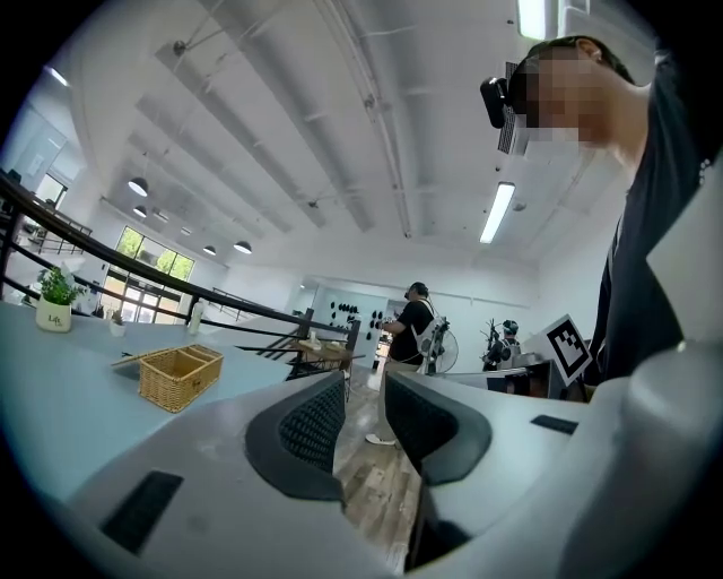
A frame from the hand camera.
Report the depth value at the spot at 324,170. ~2.5 m.
Depth check: is the spot at 419,248 in front of the spot at 443,179 from the camera's point of view? No.
In this picture, how far from the camera is the spot at 495,223? ~1.9 m.
Checking: how far is the spot at 264,365 from my camera right now? ~0.8 m.
Estimate the distance between the camera and the spot at 216,190. ~3.2 m.
Checking: how far is the spot at 523,285 from my camera right now? ~2.7 m.
Estimate the real-world distance between the spot at 523,285 and the spot at 324,170. ~4.3 m.
